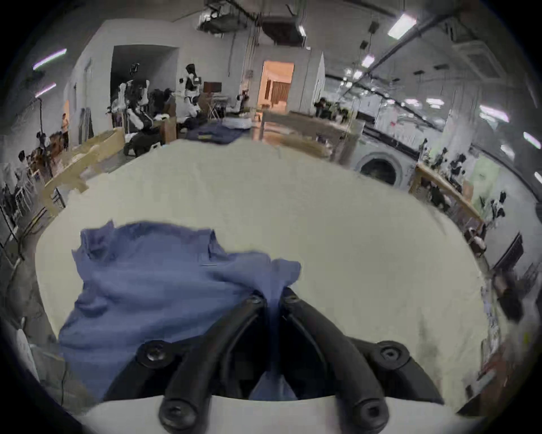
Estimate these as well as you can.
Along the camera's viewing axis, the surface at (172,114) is 3.182m out.
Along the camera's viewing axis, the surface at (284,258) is 0.291m out.
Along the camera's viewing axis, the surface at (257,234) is 0.321m out.
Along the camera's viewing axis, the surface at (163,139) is 2.071m out.
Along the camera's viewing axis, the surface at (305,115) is 1.251m out.
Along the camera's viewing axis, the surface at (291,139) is 1.633m out.
